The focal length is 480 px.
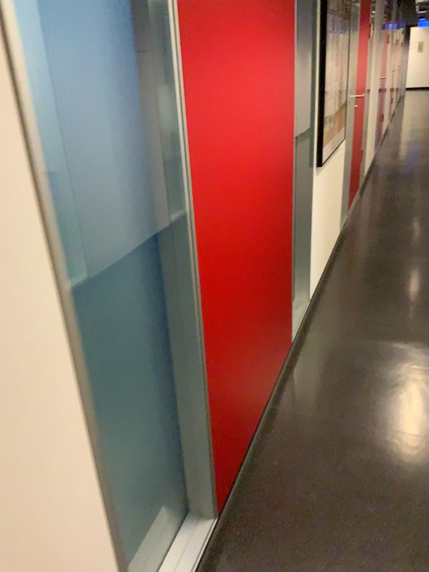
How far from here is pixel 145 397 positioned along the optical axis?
120 centimetres

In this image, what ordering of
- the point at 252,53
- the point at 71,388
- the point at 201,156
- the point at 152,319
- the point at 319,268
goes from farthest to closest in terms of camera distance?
the point at 319,268, the point at 252,53, the point at 152,319, the point at 201,156, the point at 71,388

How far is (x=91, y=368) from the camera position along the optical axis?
3.01 feet

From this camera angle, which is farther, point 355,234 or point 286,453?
point 355,234

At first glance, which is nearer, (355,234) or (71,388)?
(71,388)

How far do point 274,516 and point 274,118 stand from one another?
4.51 feet

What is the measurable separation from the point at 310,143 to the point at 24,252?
2.04 m

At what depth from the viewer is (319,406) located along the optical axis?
206 cm

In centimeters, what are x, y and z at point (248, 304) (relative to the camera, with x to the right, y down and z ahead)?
(12, 8, 162)

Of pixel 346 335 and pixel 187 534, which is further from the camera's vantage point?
pixel 346 335

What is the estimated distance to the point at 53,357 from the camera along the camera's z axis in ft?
2.23

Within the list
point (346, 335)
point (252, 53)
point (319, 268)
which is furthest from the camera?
point (319, 268)

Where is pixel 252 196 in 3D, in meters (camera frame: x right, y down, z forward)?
(0.13, -0.27, 1.57)

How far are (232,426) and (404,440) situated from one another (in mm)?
719

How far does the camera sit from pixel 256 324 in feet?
5.75

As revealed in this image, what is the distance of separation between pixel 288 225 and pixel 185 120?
118 centimetres

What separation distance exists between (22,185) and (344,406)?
1.79 metres

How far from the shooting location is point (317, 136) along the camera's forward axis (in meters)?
2.54

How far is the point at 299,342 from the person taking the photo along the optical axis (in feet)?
8.34

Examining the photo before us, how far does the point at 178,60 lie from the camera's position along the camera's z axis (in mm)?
967

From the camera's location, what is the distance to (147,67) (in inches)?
38.6

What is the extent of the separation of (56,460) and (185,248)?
0.55m

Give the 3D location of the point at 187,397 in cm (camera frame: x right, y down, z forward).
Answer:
(-7, 32, 130)
